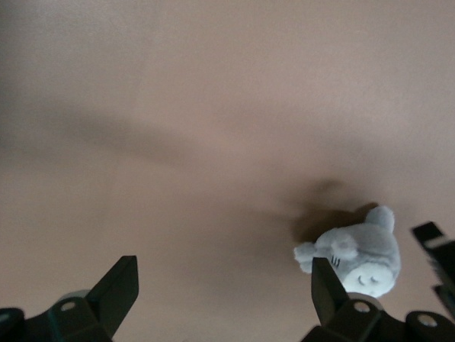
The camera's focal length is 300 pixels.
(1) Determine whether the small toy at (358, 254) is positioned to the right of the gripper in the frame. (Y/N)
Solution: Y
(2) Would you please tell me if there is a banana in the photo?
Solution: No, there is no banana in the photo.
(3) From the camera, how far is the small toy at (358, 254)?
Solution: 30 centimeters
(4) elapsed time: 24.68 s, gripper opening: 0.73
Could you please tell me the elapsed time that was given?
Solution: 24.68 s
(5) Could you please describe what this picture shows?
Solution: A small, pale grey plush toy lies on a plain beige surface, with black gripper parts visible along the bottom and right edges of the photo.
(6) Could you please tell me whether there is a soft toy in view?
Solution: Yes, there is.
